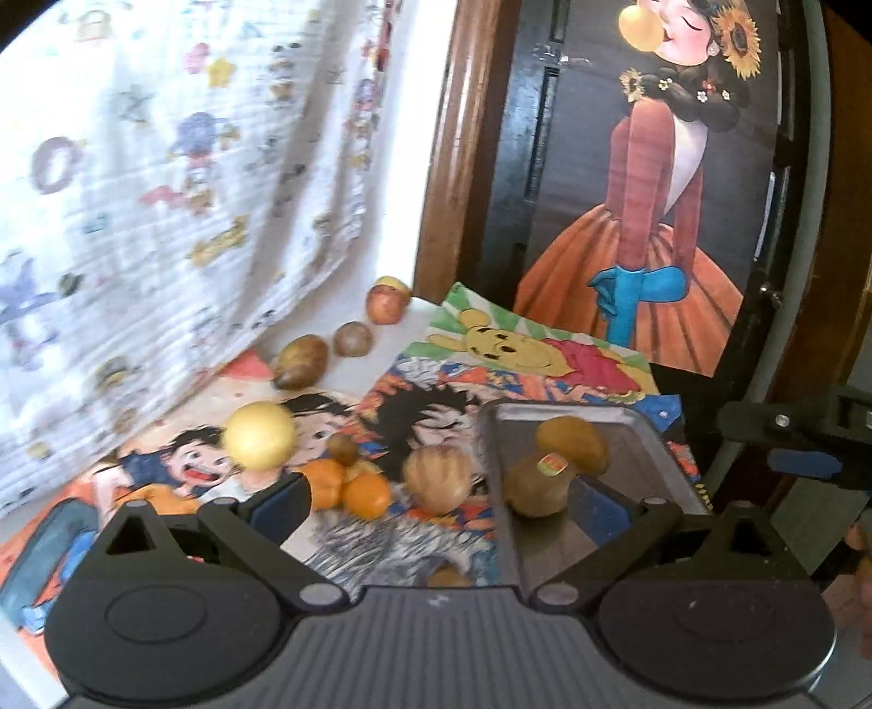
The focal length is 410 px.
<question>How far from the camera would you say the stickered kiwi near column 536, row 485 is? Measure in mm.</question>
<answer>~282 millimeters</answer>
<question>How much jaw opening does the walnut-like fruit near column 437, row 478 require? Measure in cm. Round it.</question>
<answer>~5 centimeters</answer>
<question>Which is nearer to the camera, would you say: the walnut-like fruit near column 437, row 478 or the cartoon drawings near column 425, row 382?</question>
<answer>the walnut-like fruit</answer>
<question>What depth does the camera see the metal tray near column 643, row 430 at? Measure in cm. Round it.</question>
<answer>~41 centimeters</answer>
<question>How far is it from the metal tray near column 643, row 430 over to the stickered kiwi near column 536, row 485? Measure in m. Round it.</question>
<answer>~0.20 meters</answer>
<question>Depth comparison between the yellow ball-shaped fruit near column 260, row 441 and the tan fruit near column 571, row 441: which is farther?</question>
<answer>the tan fruit</answer>
